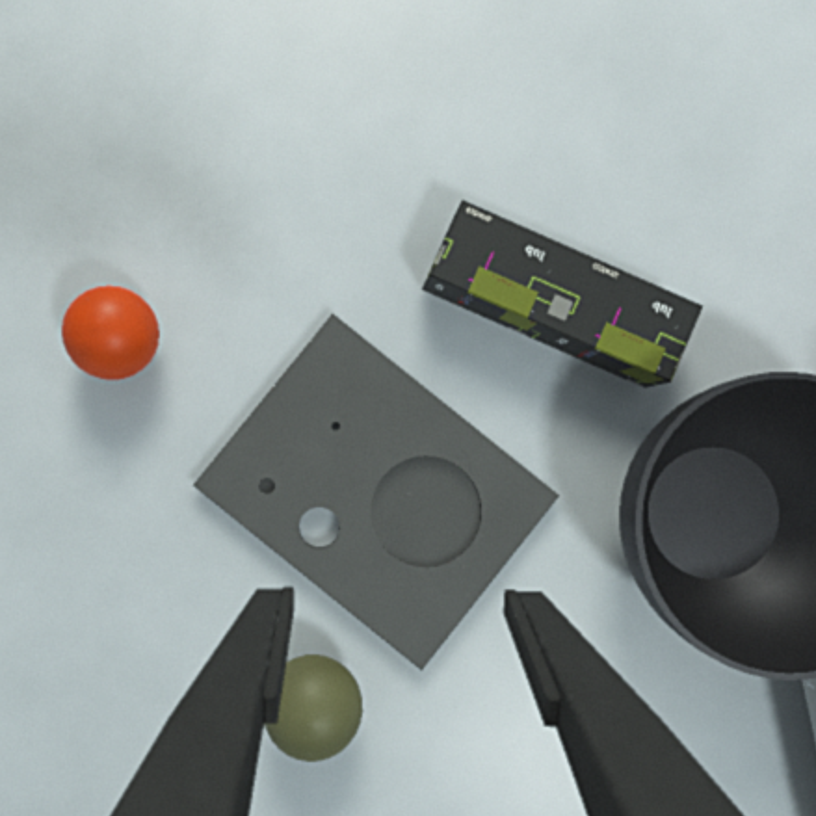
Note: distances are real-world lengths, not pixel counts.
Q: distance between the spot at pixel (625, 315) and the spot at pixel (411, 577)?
0.146 metres.
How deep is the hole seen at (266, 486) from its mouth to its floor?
0.004 metres.
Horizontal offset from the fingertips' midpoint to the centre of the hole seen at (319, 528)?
0.021 metres.
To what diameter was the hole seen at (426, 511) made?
0.050 metres.
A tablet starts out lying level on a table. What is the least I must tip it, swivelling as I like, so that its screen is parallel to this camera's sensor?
6 deg.
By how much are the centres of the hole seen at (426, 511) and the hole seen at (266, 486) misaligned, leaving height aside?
0.072 metres.
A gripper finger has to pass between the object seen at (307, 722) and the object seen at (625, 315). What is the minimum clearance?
0.165 metres.
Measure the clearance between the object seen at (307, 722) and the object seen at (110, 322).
0.140 metres.
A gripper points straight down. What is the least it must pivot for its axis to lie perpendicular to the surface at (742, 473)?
0 deg.
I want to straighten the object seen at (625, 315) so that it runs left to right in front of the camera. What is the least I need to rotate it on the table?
24 deg.
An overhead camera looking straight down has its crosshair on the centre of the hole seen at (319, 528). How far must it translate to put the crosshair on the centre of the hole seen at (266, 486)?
0.030 metres.
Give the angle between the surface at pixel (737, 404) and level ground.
63 deg.
